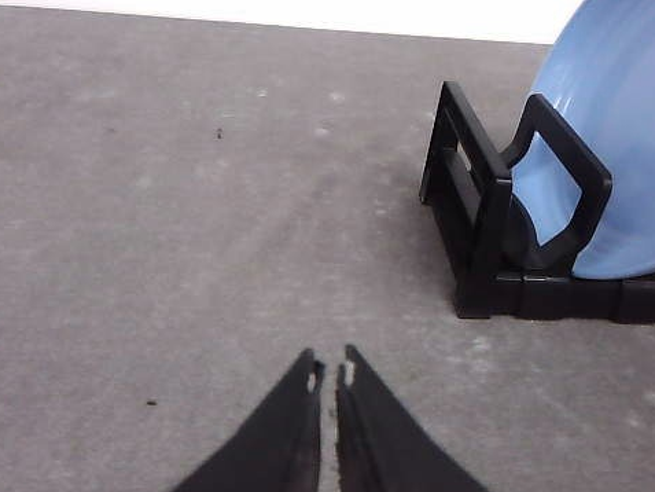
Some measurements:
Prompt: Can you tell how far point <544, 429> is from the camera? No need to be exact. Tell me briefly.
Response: Its depth is about 27 centimeters.

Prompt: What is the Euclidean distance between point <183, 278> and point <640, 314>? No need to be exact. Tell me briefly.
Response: The distance is about 23 centimeters.

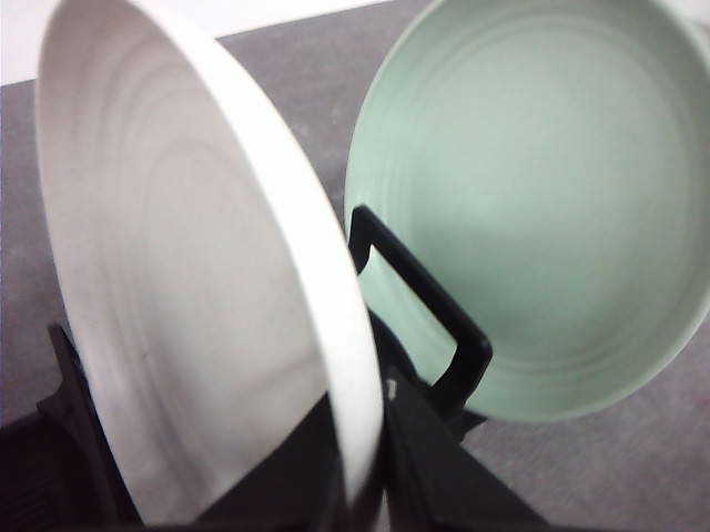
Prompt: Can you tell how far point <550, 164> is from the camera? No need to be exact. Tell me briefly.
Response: Its depth is about 24 centimeters.

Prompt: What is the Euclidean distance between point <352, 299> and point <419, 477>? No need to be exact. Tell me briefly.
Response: The distance is about 3 centimeters.

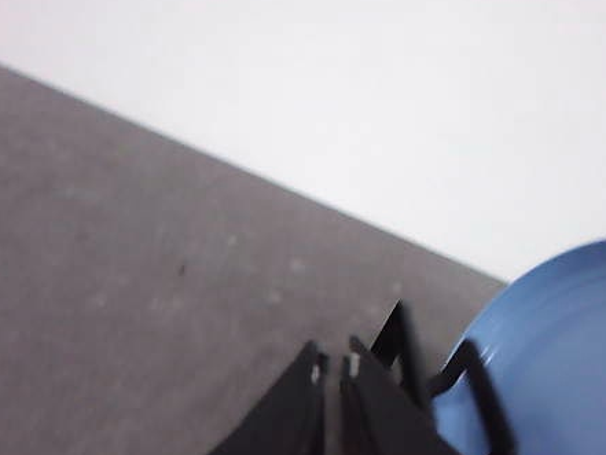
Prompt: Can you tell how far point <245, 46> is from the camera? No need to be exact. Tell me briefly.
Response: Its depth is about 70 centimeters.

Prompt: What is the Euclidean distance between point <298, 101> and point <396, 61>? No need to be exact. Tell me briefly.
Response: The distance is about 12 centimeters.

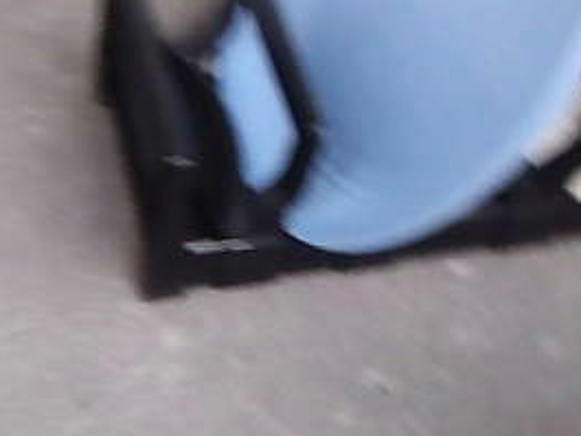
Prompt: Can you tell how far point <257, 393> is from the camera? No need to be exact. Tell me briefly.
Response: Its depth is about 37 centimeters.

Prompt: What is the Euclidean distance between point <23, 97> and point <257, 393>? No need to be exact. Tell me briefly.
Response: The distance is about 17 centimeters.

